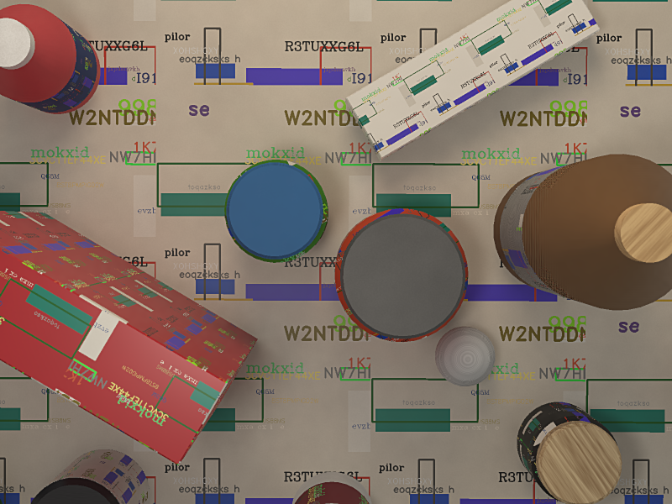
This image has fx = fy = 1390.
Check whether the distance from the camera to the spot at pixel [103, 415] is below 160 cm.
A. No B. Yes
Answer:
B
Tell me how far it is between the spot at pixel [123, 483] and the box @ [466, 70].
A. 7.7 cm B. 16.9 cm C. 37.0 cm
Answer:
C
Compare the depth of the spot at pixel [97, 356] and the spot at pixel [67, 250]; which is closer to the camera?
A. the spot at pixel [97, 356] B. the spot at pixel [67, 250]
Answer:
A
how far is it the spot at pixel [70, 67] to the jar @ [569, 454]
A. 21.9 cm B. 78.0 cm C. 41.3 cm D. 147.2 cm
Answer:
C
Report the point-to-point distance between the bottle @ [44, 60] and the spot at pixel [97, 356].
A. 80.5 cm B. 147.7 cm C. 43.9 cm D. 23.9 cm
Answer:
D
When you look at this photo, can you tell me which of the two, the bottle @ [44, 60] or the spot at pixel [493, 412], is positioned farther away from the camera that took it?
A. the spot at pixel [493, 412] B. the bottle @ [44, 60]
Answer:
A
